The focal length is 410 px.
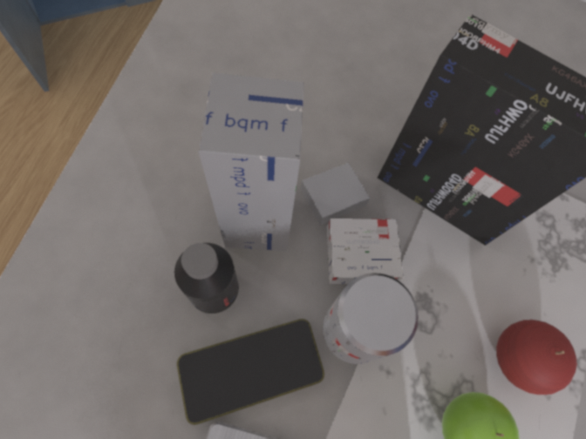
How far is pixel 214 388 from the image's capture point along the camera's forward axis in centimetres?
42.0

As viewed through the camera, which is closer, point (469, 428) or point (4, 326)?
point (469, 428)

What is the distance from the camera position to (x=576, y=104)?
32.5 cm

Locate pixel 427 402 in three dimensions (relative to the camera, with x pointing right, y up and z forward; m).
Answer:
(0.147, -0.199, 0.429)

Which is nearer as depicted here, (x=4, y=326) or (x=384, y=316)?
(x=384, y=316)

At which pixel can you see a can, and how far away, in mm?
(371, 319), 352 mm

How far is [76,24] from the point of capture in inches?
59.21

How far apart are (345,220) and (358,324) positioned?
156mm

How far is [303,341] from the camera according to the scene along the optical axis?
0.443m

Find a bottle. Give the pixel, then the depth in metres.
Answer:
(207, 277), 0.371 metres

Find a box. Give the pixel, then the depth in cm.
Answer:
(363, 248), 46.5 cm

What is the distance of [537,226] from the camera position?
0.522m

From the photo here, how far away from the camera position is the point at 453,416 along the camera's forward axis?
15.12 inches

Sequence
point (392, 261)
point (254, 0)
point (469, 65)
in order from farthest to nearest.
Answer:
point (254, 0) → point (392, 261) → point (469, 65)

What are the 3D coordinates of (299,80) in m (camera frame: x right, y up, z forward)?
(0.011, 0.204, 0.597)

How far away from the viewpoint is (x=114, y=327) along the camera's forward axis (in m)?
0.447

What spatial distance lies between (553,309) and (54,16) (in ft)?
5.737

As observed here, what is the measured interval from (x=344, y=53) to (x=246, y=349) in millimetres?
458

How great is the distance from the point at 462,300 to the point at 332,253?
6.73 inches

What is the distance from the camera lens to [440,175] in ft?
1.490

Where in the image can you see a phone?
(248,370)
